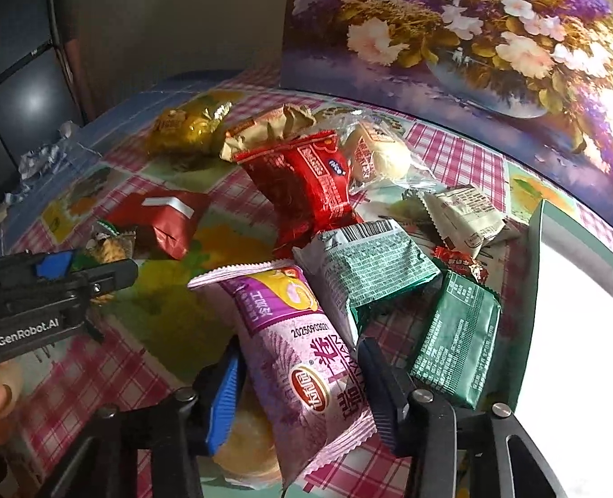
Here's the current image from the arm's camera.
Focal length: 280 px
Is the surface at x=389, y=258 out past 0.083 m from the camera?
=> Yes
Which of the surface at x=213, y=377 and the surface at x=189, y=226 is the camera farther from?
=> The surface at x=189, y=226
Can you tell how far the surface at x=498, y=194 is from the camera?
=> 0.224 m
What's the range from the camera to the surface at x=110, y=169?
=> 0.286 m
